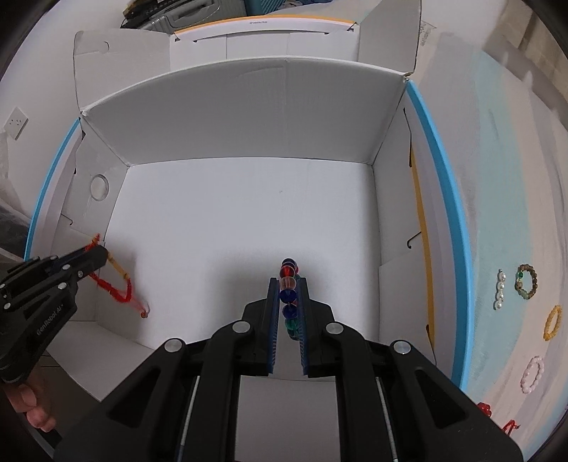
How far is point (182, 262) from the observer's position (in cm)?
19.8

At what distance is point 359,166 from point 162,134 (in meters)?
0.22

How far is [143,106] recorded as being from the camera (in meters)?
0.15

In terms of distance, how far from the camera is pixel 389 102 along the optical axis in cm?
14.4

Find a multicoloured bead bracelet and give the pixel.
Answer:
(288, 295)

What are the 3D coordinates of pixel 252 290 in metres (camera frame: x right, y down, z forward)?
(-0.033, 0.052, 0.187)

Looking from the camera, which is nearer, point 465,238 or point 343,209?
point 465,238

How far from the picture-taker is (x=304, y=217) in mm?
208

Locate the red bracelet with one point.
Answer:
(117,288)

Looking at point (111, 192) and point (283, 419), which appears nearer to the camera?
point (283, 419)

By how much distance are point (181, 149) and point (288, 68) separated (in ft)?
0.51

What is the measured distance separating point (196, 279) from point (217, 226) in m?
0.06

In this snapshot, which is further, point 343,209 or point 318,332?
point 343,209

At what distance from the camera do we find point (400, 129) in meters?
0.14

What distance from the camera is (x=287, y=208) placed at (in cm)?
21.1

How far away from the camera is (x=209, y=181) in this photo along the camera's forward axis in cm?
22.5

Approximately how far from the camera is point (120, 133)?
17.9 cm

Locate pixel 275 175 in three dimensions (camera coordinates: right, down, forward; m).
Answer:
(-0.015, -0.059, 0.224)

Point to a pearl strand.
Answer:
(501,290)

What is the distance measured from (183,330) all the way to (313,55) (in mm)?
424
